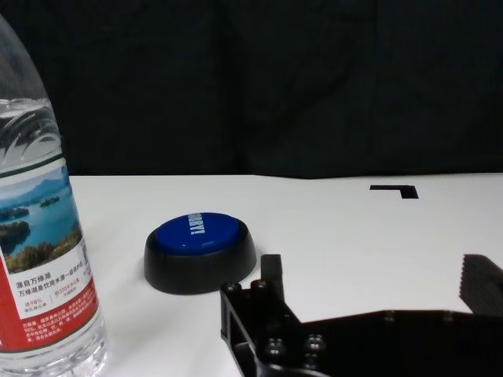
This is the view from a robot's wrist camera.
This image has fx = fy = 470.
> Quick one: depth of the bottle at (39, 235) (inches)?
It's roughly 9 in from the lens.
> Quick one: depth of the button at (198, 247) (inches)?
It's roughly 13 in from the lens.
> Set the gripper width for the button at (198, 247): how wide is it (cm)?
8 cm
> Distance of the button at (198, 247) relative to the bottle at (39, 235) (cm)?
Estimated: 13 cm.
